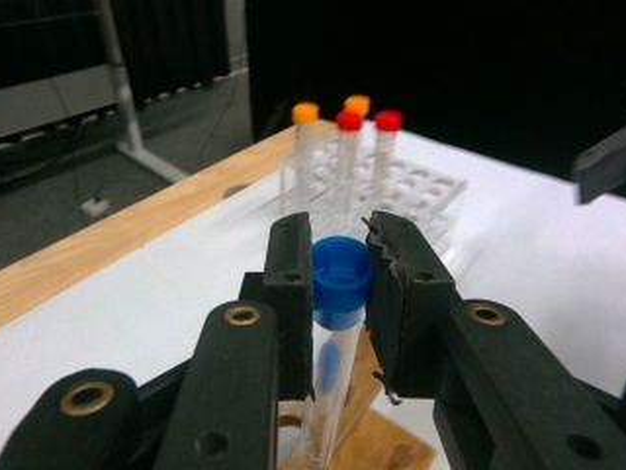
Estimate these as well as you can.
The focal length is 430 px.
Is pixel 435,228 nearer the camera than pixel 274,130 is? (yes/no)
yes
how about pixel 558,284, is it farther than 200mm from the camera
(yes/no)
yes
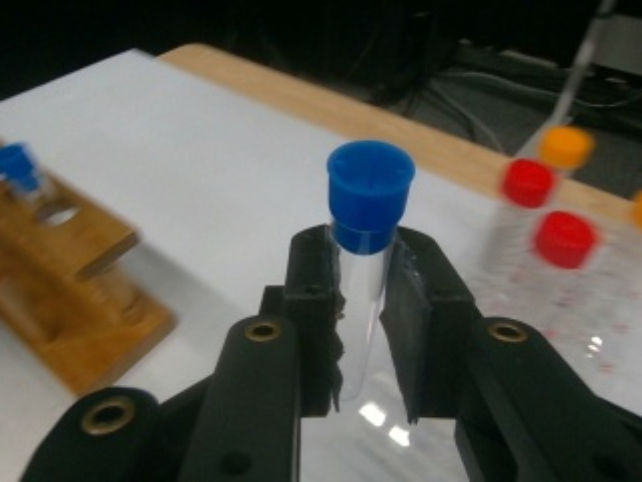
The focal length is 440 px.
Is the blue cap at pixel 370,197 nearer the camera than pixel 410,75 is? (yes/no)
yes
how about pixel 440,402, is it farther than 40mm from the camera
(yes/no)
yes
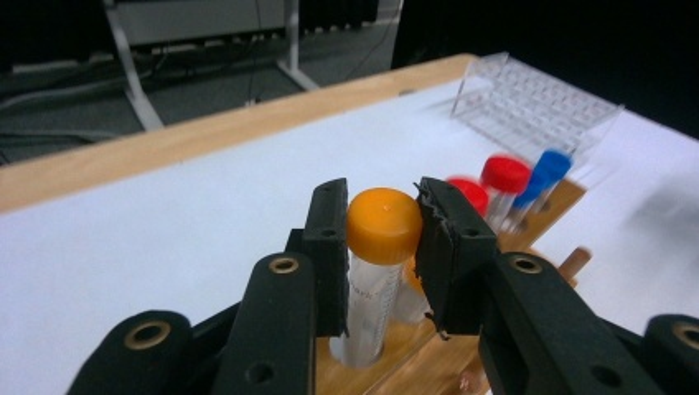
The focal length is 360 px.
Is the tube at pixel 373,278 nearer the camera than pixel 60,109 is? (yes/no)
yes
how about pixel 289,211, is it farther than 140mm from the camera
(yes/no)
yes
